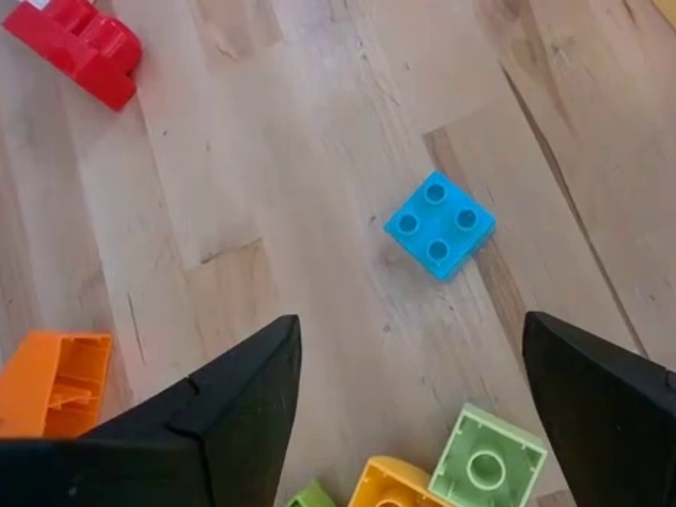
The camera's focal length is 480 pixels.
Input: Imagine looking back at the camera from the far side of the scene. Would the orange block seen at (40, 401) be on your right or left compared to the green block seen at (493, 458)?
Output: Right.
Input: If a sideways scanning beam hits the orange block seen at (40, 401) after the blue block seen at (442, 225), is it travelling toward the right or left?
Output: Left.
